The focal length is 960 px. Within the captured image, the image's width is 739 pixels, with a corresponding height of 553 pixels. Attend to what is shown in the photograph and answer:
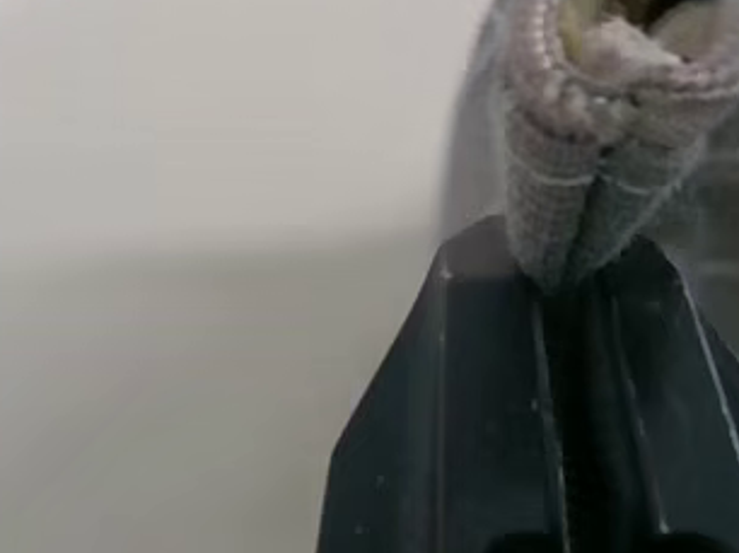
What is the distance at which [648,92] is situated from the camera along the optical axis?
62mm

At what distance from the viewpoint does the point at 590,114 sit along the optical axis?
2.49 inches

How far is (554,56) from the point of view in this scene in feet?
0.212

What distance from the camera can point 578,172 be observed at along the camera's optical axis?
0.066 m

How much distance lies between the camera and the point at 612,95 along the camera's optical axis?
63mm

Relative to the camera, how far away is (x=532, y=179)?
0.069 metres

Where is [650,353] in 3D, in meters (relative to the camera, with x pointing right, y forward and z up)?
(0.020, 0.066, -0.005)

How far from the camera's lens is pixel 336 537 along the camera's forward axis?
0.207 ft

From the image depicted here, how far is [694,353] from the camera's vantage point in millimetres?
66

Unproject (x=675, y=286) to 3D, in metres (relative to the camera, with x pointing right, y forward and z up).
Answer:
(0.023, 0.072, -0.001)

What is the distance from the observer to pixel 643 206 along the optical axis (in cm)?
6.9

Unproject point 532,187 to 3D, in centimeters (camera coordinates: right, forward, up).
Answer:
(1.2, 6.9, 0.7)
